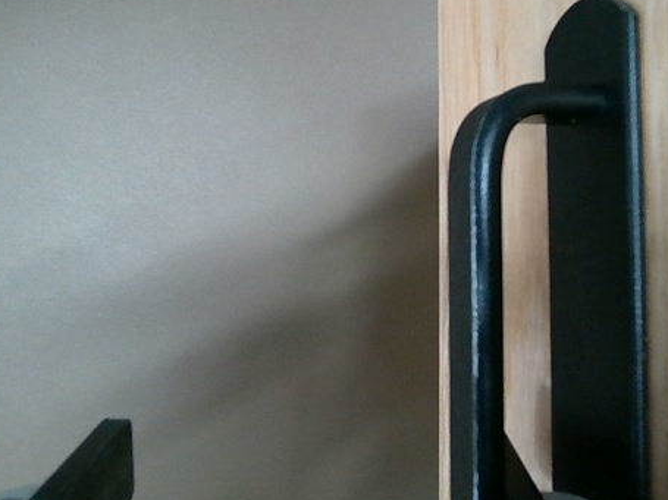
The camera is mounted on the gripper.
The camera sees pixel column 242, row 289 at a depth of 0.334 metres.
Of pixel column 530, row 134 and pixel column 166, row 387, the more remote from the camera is pixel column 166, row 387.
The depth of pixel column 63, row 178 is 0.306 metres.
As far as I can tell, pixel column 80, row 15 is 0.305 metres from the camera.
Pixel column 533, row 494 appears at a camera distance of 0.116 metres.
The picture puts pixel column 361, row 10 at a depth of 0.343 metres.
